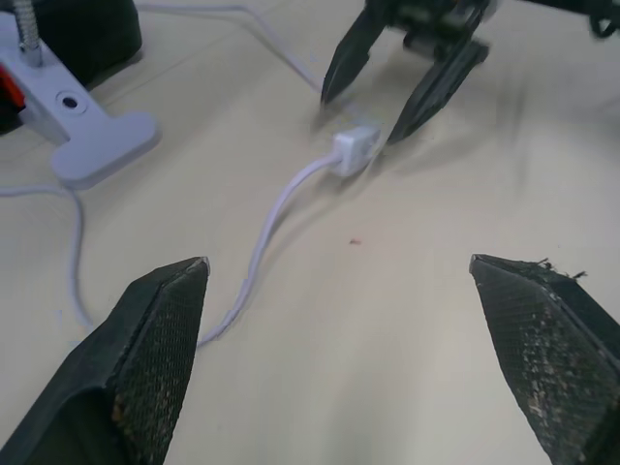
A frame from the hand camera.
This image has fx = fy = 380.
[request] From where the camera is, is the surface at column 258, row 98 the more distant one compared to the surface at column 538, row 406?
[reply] yes
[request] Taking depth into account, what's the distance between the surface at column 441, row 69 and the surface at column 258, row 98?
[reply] 15.0 cm
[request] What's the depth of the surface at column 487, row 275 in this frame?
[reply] 9.4 cm
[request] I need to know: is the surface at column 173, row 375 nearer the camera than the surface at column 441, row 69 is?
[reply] yes
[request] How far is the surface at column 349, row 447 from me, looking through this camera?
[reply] 17.0 cm
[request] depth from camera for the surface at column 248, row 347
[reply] 19.3 cm
